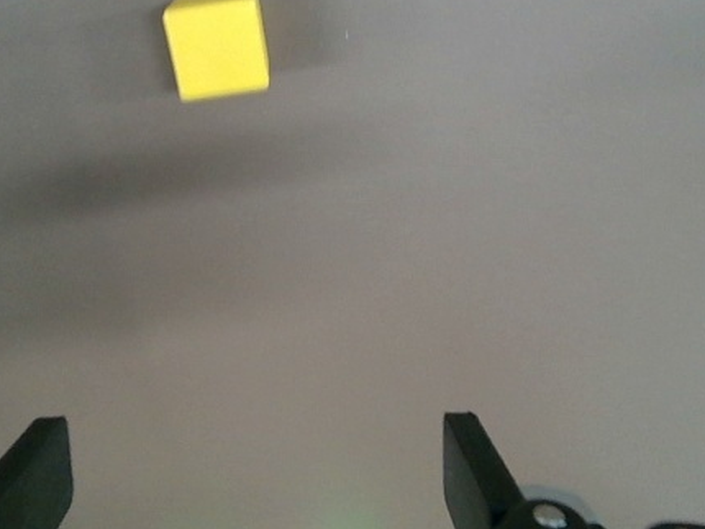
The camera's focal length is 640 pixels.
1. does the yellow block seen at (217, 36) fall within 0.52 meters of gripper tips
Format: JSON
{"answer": true}
